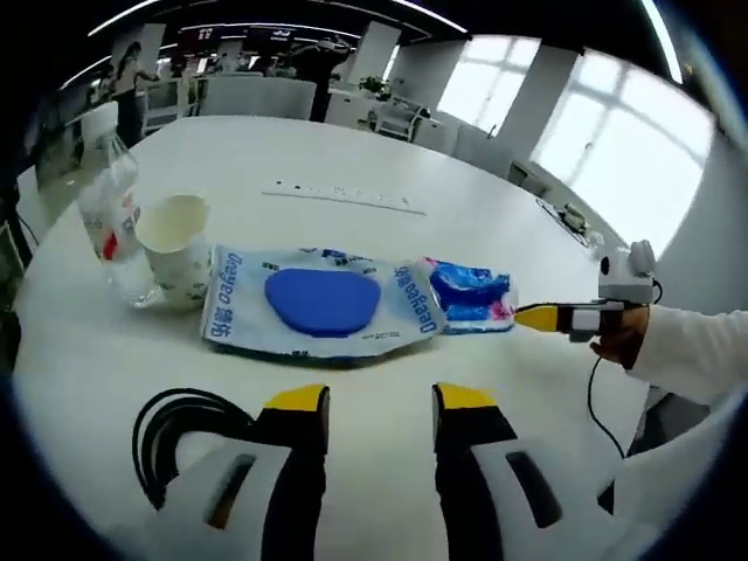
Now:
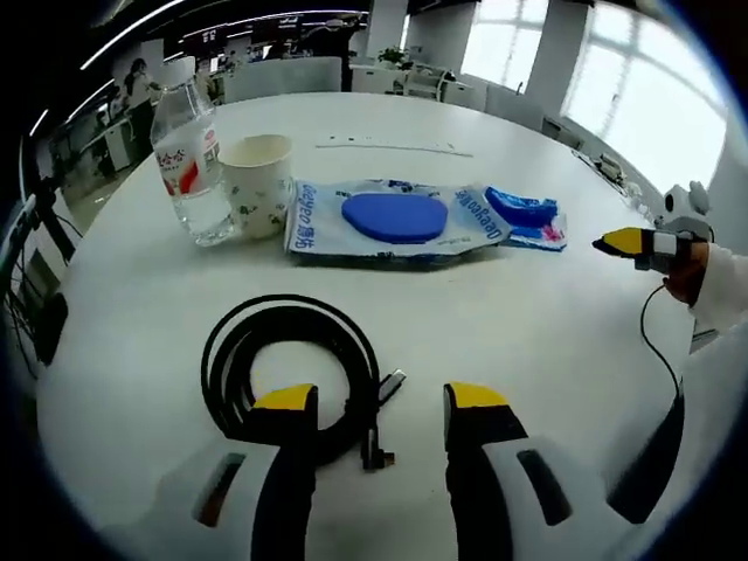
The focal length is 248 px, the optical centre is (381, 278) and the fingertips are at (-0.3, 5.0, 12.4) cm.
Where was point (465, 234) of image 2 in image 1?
[395, 327]
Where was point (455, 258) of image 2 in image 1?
[380, 357]
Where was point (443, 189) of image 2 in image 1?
[381, 264]
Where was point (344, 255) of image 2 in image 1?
[258, 350]
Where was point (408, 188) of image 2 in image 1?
[342, 261]
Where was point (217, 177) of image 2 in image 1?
[138, 245]
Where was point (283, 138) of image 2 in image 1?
[204, 206]
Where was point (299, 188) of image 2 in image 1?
[223, 259]
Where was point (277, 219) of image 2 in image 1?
[197, 296]
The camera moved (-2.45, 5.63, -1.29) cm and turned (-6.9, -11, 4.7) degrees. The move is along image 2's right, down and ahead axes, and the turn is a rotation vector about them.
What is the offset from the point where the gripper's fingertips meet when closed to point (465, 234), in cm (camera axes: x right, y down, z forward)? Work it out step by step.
Same point in image 1: (395, 327)
Lens distortion: small
Without the rotation = (395, 327) rotated by (6.9, 11, -4.7) degrees = (446, 294)
Parallax in y = 294 − 234 = 60 px
Pixels from centre = 294 − 278 = 16 px
Depth = (focal length × move down − pixels from centre × move ahead) ÷ parallax = (248 × 5.63 − 16 × (-1.29)) ÷ 60 = (1396.24 − (-20.64)) ÷ 60 = 1416.88 ÷ 60 = 23.6 cm
Right of the camera ≈ 8.5 cm
Down from the camera ≈ -4.4 cm
From the fingertips = (right, down, depth) − fingertips = (8.5, -4.4, 23.6) − (-0.3, 5.0, 12.4) = (8.8, -9.4, 11.2) cm
Would closing now pinch that exact spot? no
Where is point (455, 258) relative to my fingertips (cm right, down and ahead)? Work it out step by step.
Same point in image 1: (380, 357)
Lens distortion: small
Without the rotation = (380, 357) rotated by (6.9, 11, -4.7) degrees = (433, 324)
Parallax in y = 324 − 258 = 66 px
Pixels from centre = 324 − 278 = 46 px
Depth = (focal length × move down − pixels from centre × move ahead) ÷ parallax = (248 × 5.63 − 46 × (-1.29)) ÷ 66 = (1396.24 − (-59.34)) ÷ 66 = 1455.58 ÷ 66 = 22.1 cm
Right of the camera ≈ 6.8 cm
Down from the camera ≈ -1.8 cm
From the fingertips = (right, down, depth) − fingertips = (6.8, -1.8, 22.1) − (-0.3, 5.0, 12.4) = (7.1, -6.8, 9.7) cm
Would closing now pinch that exact spot? no
